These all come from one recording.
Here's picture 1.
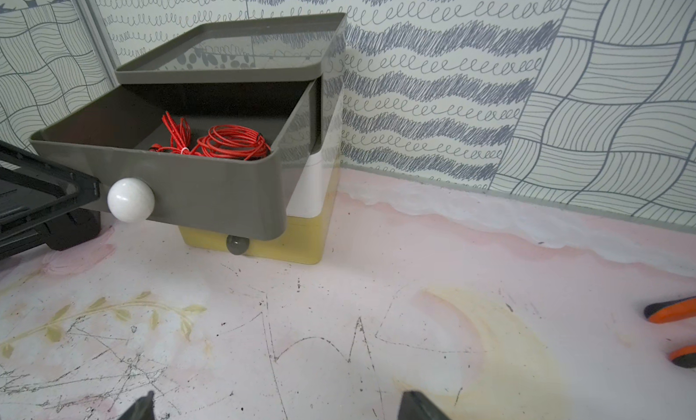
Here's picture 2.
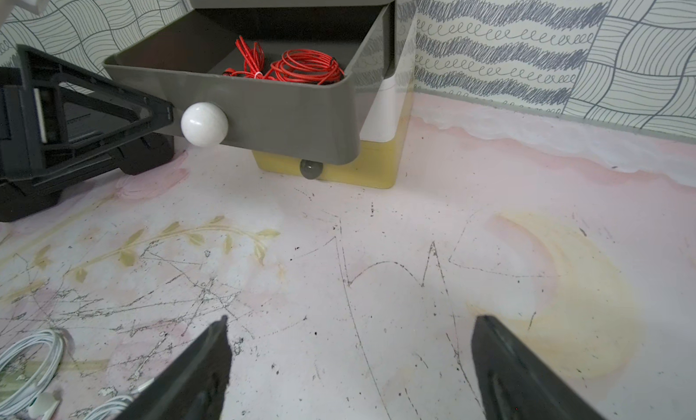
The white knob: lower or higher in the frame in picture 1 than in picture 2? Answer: lower
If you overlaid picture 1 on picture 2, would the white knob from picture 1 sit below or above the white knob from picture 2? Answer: below
